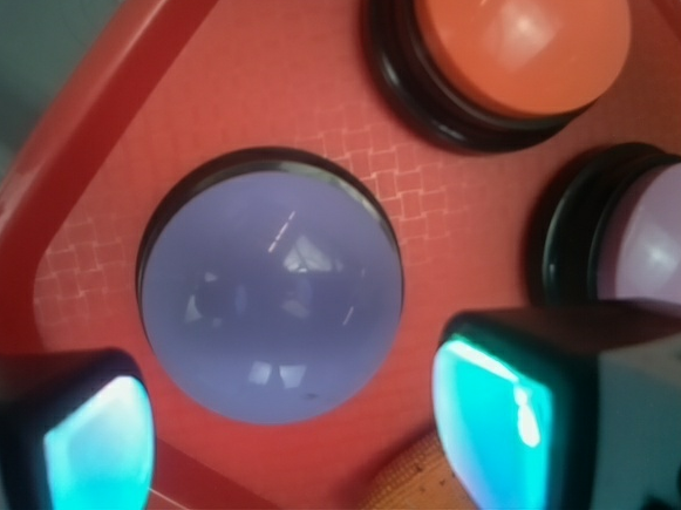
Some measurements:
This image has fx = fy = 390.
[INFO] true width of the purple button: 0.07 m
